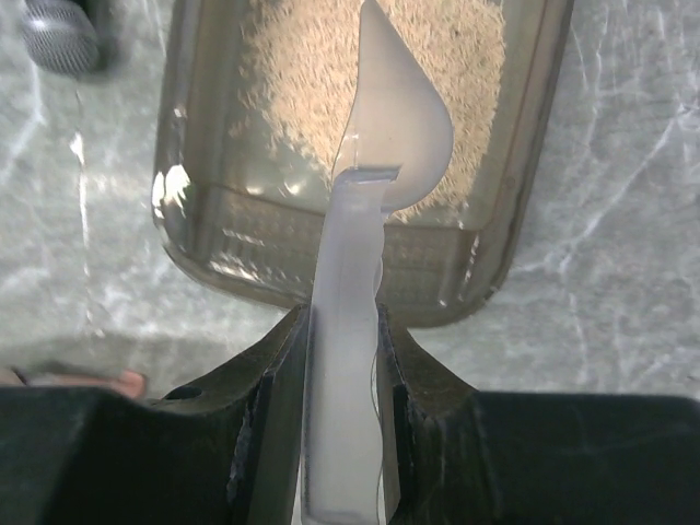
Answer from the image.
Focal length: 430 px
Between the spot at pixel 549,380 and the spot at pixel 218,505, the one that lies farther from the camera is the spot at pixel 549,380.
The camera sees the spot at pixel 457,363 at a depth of 39 cm.
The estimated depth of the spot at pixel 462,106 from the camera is 35 cm.
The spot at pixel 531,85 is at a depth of 29 cm.
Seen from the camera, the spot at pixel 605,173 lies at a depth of 37 cm.
